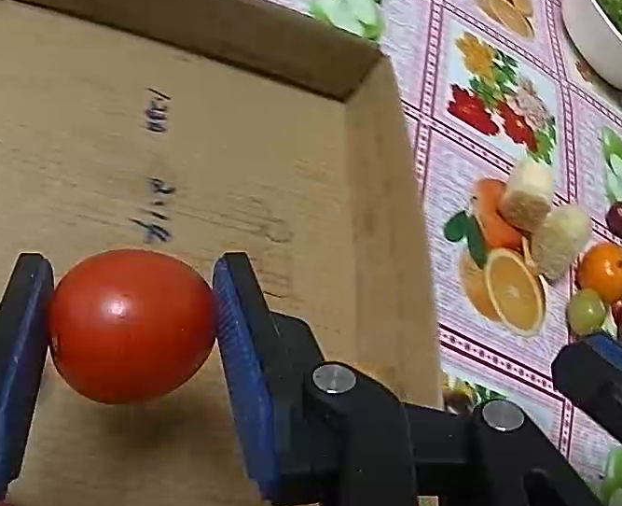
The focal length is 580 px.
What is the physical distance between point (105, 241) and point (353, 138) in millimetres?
133

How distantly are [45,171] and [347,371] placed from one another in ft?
0.493

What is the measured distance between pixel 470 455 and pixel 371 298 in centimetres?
15.1

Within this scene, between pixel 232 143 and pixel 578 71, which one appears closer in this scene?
pixel 232 143

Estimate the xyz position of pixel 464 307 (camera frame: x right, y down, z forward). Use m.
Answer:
(0.075, 0.028, 0.272)

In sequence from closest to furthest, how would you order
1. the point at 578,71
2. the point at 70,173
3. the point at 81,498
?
the point at 81,498 → the point at 70,173 → the point at 578,71

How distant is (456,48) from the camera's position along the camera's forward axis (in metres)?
0.365

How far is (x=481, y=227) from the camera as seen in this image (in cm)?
30.1

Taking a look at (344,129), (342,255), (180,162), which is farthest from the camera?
(344,129)

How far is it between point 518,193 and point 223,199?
0.164m

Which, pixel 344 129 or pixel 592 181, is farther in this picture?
pixel 592 181

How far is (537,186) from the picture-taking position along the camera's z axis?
11.47 inches

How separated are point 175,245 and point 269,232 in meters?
0.041

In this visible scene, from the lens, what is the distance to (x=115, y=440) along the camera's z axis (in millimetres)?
167

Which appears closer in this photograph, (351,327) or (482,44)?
(351,327)

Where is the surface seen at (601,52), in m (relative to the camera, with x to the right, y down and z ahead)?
(0.256, -0.144, 0.423)

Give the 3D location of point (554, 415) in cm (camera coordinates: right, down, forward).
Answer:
(13.0, 8.7, 27.2)

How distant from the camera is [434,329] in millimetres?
204

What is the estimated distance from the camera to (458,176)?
1.017 feet

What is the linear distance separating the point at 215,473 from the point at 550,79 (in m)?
0.367

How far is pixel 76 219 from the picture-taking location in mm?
191

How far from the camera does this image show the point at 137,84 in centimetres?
22.9

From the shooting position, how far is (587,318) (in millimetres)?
291
